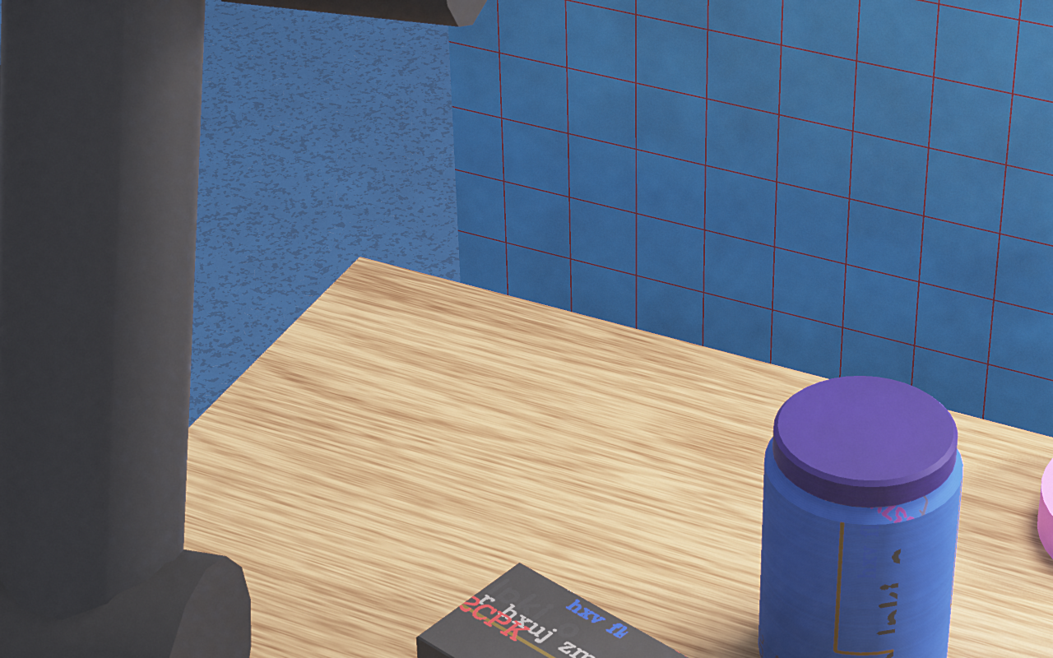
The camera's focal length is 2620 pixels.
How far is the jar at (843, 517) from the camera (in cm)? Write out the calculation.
Physical size ≈ 8.6 cm
Opposite edges: (763, 515), (958, 521)
Size in pixels = sqrt((958 - 763)^2 + (521 - 515)^2) = 195 px
Distance from the camera = focal length * physical size / size in pixels = 2620 * 8.6 / 195 = 115.5 cm
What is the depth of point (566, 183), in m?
1.615
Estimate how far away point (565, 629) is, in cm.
115.0
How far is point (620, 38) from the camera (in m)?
1.538
